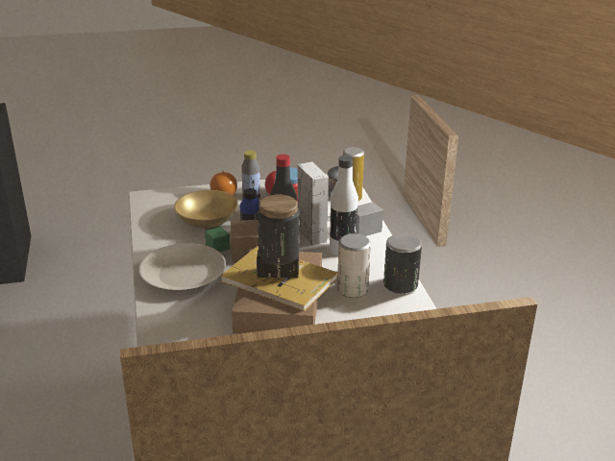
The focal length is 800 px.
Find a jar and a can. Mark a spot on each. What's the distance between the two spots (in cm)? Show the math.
Jar: pixel (278, 230), depth ~ 152.4 cm
Can: pixel (354, 265), depth ~ 162.6 cm
Gap in the image plane ~ 16.7 cm
Depth gap = 162.6 - 152.4 = 10.2 cm
Total distance = sqrt(gap in the image plane**2 + depth gap**2) = sqrt(16.7**2 + 10.2**2) = 19.6 cm
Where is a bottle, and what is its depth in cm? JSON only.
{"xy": [251, 173], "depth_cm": 199.6}
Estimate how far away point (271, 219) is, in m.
1.518
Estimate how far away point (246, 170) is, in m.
1.994
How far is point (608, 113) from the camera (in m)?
4.040
